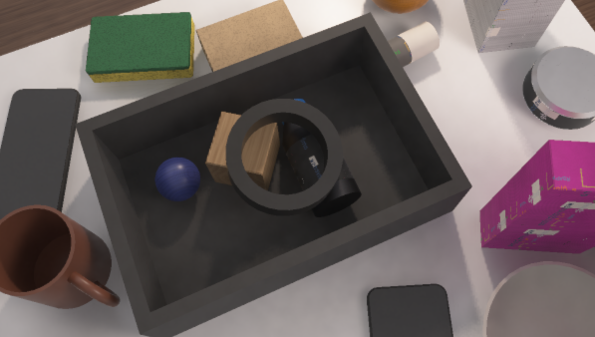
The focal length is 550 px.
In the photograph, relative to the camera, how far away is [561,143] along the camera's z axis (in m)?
0.37

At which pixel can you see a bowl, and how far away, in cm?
[561, 333], 49.3 cm

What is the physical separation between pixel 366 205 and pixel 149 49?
285 mm

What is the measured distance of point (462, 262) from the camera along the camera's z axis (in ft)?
1.71

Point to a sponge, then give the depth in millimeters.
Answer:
(141,47), 592 millimeters

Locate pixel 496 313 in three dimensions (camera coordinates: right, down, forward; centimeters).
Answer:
(17.9, 13.0, 49.0)

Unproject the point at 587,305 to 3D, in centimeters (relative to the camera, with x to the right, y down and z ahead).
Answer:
(26.2, 12.4, 49.0)

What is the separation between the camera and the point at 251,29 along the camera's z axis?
0.58 meters

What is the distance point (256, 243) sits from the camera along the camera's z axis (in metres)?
0.53

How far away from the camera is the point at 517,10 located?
0.53 metres

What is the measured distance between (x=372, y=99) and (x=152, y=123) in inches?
8.97

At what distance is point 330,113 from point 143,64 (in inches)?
8.10

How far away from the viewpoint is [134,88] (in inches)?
23.71

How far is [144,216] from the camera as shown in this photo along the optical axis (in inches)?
21.53

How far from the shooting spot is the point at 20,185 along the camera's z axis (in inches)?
21.94

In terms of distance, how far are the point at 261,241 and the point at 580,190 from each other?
0.29 meters
